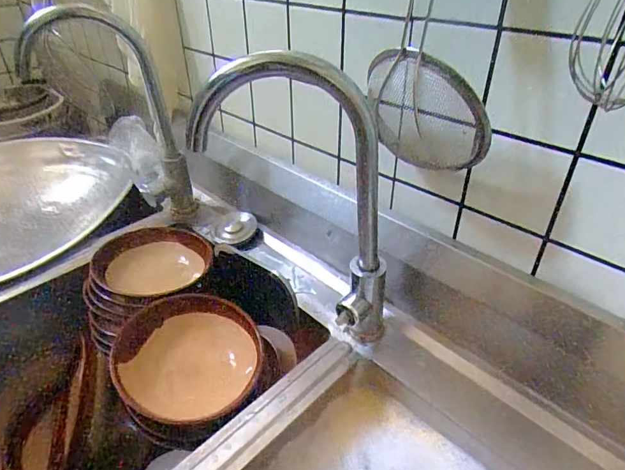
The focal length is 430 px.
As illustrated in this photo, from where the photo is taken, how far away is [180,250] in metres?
0.752

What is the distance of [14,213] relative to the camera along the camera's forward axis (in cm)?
94.3

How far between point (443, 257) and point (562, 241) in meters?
0.131

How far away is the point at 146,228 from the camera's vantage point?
793 mm

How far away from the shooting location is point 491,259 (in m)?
0.516

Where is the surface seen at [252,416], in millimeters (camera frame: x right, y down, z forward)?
(-68, 206, 496)

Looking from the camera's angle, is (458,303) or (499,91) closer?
(499,91)

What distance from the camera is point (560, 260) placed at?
0.467 meters

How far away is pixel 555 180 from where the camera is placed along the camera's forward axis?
431 millimetres

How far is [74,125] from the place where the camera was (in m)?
1.394

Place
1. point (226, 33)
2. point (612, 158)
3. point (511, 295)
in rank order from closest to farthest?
point (612, 158) → point (511, 295) → point (226, 33)

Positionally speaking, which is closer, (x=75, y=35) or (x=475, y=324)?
(x=475, y=324)

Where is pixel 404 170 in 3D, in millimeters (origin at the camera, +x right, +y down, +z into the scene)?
(114, -80, 533)

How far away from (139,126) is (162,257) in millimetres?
370

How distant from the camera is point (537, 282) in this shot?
489 millimetres

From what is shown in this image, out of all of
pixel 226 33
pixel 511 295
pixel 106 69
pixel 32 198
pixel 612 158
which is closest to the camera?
pixel 612 158

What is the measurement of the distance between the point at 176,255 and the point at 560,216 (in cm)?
57.6

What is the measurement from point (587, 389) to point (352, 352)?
0.264 metres

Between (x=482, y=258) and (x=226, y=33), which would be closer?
(x=482, y=258)

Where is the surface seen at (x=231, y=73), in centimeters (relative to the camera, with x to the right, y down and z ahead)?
(-7.5, -15.0, 39.2)

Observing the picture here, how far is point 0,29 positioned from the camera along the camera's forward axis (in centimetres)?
131.4

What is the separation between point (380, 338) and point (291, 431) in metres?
0.164

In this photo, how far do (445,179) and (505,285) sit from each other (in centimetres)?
14.1
